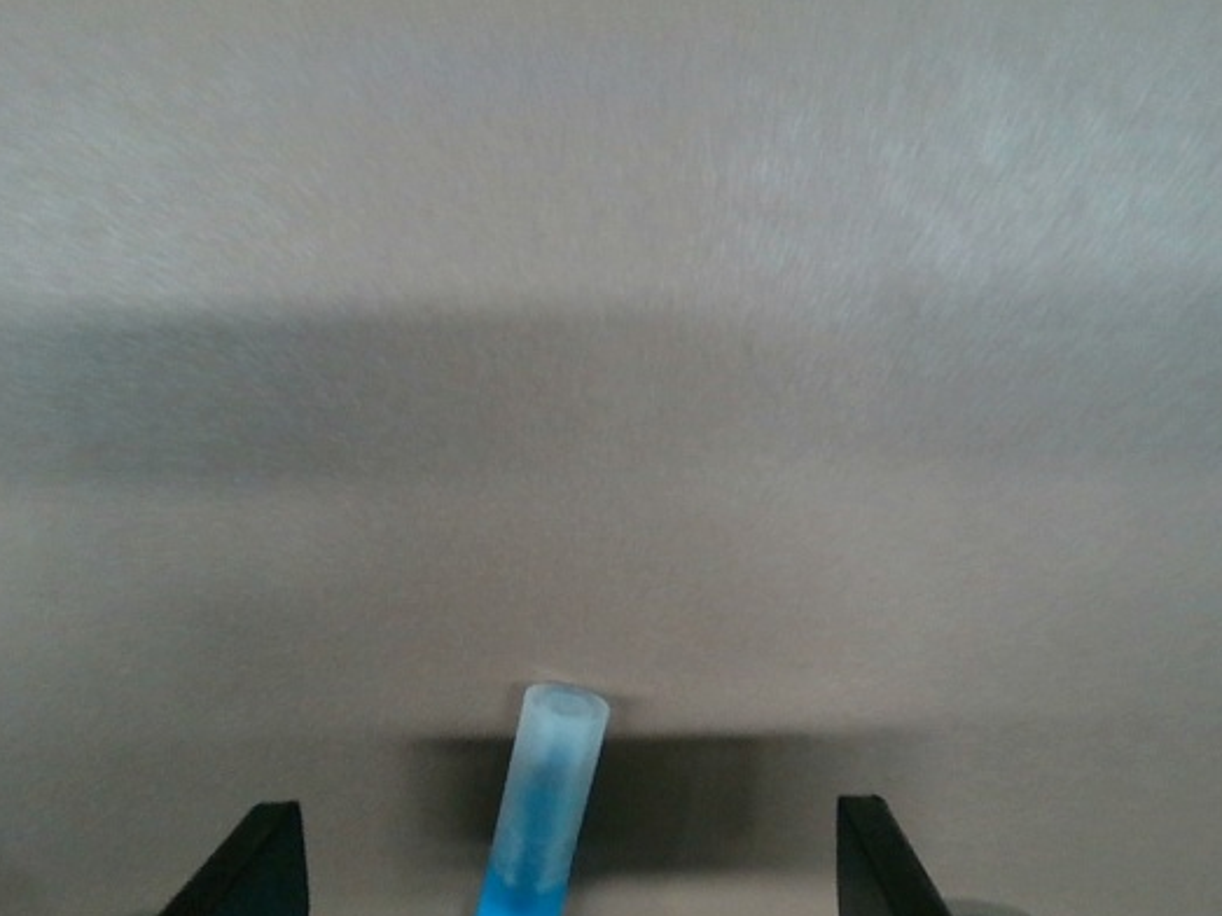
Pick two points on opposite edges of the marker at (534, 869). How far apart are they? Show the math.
Real size ≈ 1.5 cm
Endpoints: (490, 859), (567, 877)
Size in pixels = √((567 − 490)² + (877 − 859)²) = 79 px
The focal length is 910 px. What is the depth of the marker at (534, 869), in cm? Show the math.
Distance = focal length × real size / size in pixels = 910 × 1.5 / 79 = 17.3 cm
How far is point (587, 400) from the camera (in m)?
0.157
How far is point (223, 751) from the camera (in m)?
0.172
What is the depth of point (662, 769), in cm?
17.1
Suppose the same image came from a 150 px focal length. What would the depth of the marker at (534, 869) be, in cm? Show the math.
Distance = focal length × real size / size in pixels = 150 × 1.5 / 79 = 2.8 cm
